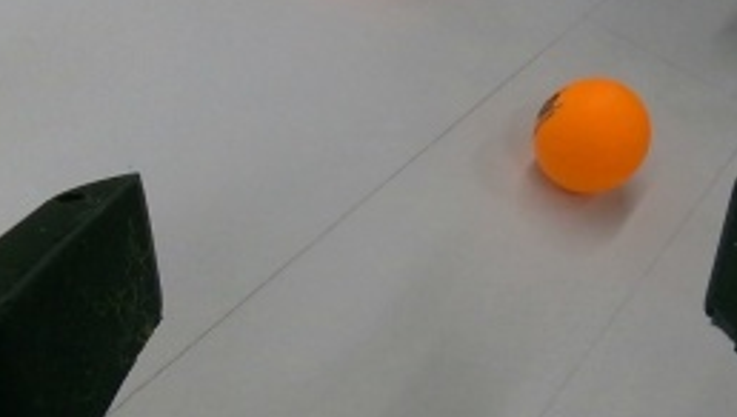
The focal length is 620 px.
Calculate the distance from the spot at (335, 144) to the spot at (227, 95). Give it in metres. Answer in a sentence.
A string stretched from the spot at (335, 144) to the spot at (227, 95) would measure 0.05 meters.
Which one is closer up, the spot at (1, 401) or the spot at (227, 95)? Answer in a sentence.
Comparing how far the spot at (1, 401) and the spot at (227, 95) are from the camera, the nearer is the spot at (1, 401).
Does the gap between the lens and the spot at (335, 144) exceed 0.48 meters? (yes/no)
no
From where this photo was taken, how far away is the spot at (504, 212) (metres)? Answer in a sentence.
The distance from the camera to the spot at (504, 212) comes out to 0.22 meters.
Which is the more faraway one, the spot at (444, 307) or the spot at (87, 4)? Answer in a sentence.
Between the spot at (444, 307) and the spot at (87, 4), the object deeper in the scene is the spot at (87, 4).
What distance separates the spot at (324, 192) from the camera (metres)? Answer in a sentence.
From the viewpoint of this photo, the spot at (324, 192) is 0.23 meters away.
